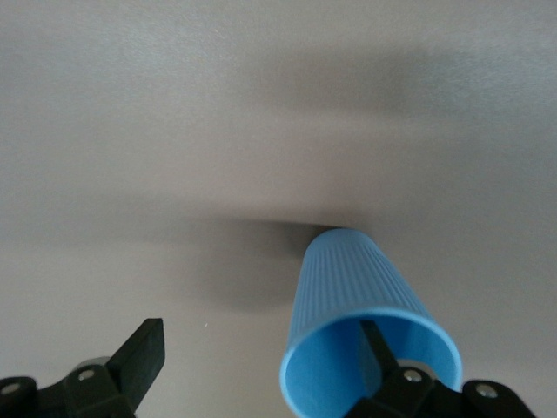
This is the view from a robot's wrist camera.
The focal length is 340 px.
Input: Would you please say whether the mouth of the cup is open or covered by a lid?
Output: The mouth of the cup is open, with no lid on it.
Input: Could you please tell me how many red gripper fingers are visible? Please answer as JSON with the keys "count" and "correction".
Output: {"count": 0, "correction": "The visible gripper fingers are black, not red."}
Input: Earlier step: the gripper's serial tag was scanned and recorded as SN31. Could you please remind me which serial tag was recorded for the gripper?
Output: SN31
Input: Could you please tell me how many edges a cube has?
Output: Twelve edges
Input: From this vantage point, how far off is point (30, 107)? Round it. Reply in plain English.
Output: In camera coordinates, point (30, 107) has a depth of 21 cm.
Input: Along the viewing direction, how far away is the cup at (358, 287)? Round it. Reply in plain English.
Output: The cup at (358, 287) is at a depth of 15 cm.
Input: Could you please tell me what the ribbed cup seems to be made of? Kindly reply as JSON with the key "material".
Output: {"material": "plastic"}
